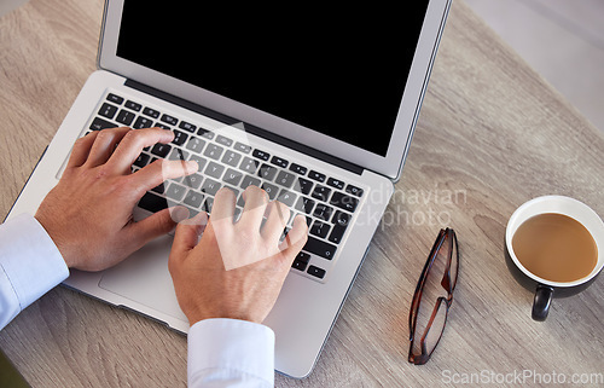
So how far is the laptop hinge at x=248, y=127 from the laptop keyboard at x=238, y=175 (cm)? ~5.7 cm.
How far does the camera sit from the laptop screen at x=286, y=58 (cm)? ~89.9 cm.
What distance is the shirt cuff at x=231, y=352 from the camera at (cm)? ~82.9 cm.
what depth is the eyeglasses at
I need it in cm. ~90.3 cm.
